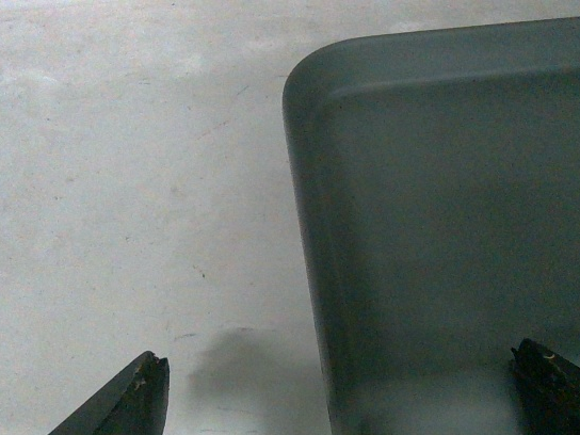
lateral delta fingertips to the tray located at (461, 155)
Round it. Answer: Right 5 centimetres
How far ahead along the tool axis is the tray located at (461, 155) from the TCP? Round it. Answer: 7 centimetres
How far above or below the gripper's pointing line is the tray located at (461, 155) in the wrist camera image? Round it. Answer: Up 3 centimetres
